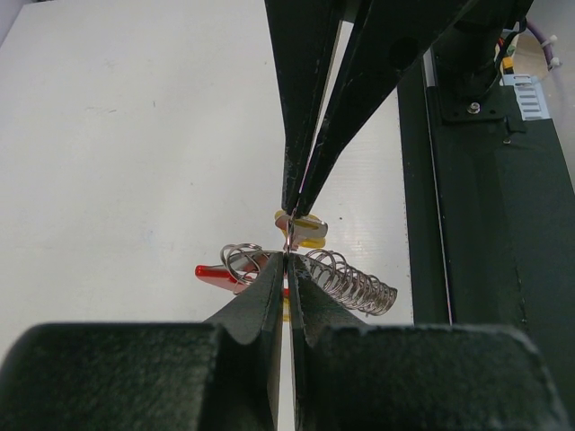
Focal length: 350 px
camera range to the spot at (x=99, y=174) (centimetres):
48
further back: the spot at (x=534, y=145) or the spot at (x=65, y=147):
spot at (x=65, y=147)
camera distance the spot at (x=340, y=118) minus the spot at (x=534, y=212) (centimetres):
-25
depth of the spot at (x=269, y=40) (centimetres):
54
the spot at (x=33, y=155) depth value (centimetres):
52
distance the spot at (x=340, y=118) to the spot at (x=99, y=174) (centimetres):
46
